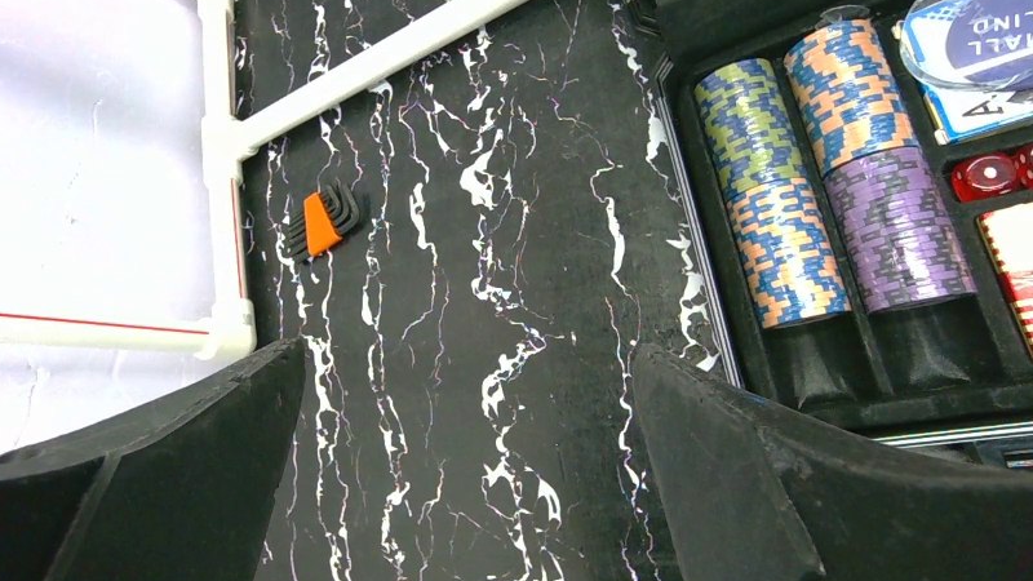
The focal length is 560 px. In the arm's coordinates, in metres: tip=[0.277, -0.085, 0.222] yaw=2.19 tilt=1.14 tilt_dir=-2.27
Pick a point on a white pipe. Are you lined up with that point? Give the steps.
White pipe: at (388, 56)
Spot straight below the gripper: (638, 381)
Gap right in the image ~ -0.174 m
Gap up in the image ~ 0.253 m
Image right, in the arm's axes = (cos(yaw), sin(yaw)) = (cos(2.19), sin(2.19)) = (-0.580, 0.814)
Image up, in the arm's axes = (-sin(yaw), cos(yaw)) = (-0.814, -0.580)
Move = gap right * image right + gap up * image up = -0.174 * (-0.580, 0.814) + 0.253 * (-0.814, -0.580) = (-0.105, -0.288) m
Target = tip + move = (0.277, -0.085) + (-0.105, -0.288) = (0.172, -0.373) m
Distance to move = sqrt((-0.105)**2 + (-0.288)**2) = 0.307 m
Lined up (within 0.02 m)? 0.307 >= 0.02, so no
